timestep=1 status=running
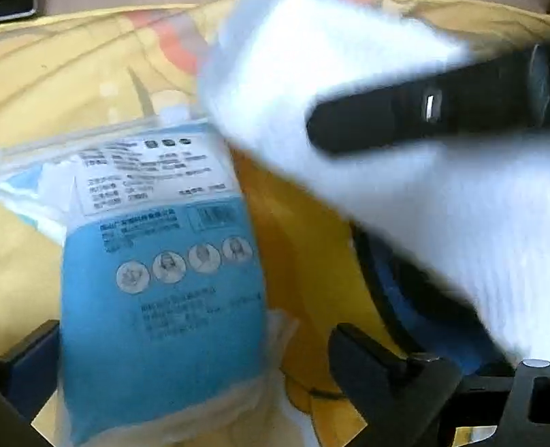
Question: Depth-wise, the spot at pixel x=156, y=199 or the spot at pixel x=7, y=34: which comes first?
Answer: the spot at pixel x=156, y=199

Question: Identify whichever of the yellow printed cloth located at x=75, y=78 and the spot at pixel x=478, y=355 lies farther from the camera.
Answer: the yellow printed cloth located at x=75, y=78

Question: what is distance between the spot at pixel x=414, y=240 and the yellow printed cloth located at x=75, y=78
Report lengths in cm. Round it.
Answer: 17cm

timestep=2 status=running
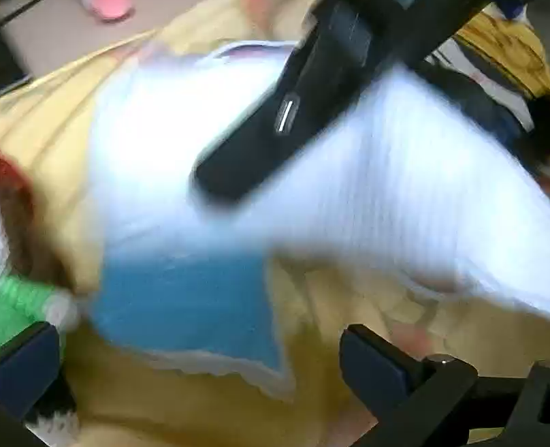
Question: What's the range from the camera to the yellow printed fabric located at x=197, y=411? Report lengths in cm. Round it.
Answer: 19cm

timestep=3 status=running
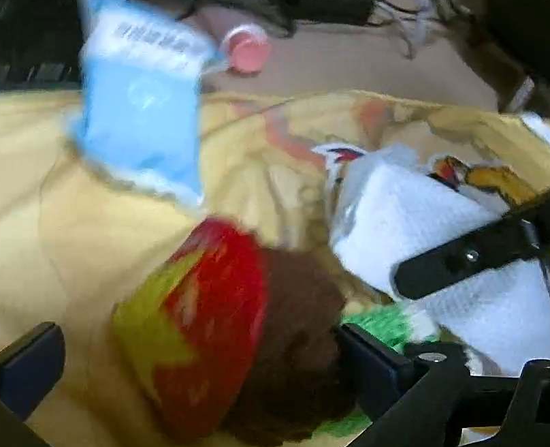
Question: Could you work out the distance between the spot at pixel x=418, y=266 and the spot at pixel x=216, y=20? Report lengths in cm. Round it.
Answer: 28cm

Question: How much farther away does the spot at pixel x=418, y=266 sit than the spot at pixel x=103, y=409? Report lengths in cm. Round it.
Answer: 4cm

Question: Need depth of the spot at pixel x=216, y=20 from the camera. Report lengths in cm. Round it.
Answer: 40cm

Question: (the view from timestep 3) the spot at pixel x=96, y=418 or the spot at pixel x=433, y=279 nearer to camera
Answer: the spot at pixel x=96, y=418

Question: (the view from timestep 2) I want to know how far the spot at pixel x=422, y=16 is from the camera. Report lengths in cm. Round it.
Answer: 11cm

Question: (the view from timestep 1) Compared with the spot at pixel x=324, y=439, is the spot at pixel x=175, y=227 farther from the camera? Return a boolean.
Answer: false

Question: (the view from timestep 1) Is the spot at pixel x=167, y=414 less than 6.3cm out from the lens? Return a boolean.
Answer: false

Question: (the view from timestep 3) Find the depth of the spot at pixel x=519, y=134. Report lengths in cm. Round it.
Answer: 47cm

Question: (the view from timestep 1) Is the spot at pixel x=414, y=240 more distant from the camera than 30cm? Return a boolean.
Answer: false

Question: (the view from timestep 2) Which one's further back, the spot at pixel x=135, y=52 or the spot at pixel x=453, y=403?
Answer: the spot at pixel x=135, y=52

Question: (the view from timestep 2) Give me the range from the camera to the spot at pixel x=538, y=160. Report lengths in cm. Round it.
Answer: 27cm

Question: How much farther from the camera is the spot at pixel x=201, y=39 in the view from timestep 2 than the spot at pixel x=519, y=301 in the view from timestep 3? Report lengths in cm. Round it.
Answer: 11cm

